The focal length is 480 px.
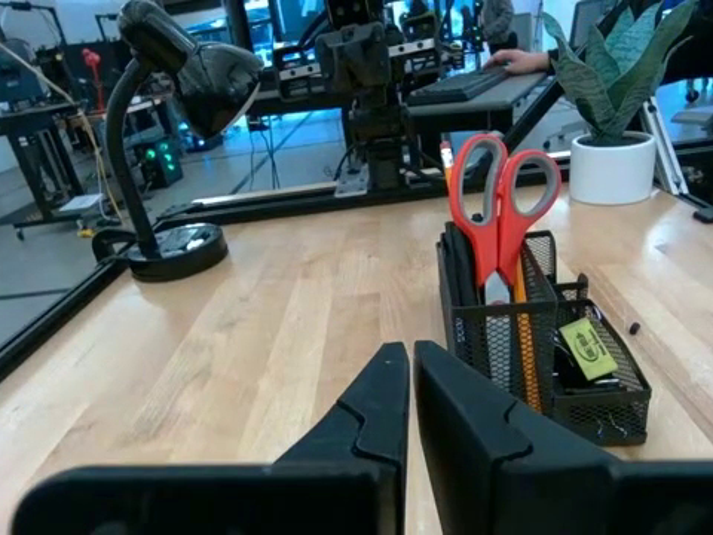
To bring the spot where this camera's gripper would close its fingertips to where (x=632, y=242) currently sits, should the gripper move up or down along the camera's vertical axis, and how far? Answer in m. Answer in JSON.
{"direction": "up", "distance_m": 0.046}

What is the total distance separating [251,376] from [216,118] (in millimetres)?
353

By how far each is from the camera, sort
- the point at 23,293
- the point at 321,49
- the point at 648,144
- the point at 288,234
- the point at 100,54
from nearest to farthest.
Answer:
1. the point at 321,49
2. the point at 648,144
3. the point at 288,234
4. the point at 23,293
5. the point at 100,54

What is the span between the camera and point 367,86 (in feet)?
1.671

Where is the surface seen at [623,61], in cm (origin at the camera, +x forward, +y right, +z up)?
(56.9, 31.8, 24.5)

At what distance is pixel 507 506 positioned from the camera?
5.5 cm

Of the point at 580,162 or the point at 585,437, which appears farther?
the point at 580,162

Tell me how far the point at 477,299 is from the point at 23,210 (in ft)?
17.912

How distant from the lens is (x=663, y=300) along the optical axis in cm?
39.3

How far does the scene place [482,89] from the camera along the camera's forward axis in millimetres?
1153

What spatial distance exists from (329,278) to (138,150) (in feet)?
16.869

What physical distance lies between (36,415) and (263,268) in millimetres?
275

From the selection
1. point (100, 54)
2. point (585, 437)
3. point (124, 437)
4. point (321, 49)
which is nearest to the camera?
point (585, 437)

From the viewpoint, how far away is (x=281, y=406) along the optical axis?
0.350 meters

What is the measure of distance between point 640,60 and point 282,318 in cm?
48.7

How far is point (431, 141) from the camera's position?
115.8 cm

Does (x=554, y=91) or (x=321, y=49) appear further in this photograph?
(x=554, y=91)

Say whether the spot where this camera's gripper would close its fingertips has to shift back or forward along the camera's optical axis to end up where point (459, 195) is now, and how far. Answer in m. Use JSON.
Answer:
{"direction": "forward", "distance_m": 0.199}

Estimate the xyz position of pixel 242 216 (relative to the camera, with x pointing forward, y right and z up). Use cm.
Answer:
(77.1, -18.1, 8.1)

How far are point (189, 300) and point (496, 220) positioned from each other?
0.366 meters

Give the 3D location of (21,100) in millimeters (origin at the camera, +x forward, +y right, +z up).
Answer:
(4019, -2796, 1394)

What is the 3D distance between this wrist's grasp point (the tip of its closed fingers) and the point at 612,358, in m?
0.252

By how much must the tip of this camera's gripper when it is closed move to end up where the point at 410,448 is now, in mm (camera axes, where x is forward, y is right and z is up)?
(186, 22, -91)

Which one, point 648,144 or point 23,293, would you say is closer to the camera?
point 648,144

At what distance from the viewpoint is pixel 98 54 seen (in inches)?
184.00

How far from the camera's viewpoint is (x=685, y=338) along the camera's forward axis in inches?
13.68

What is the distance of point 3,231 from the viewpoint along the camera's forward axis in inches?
177.73
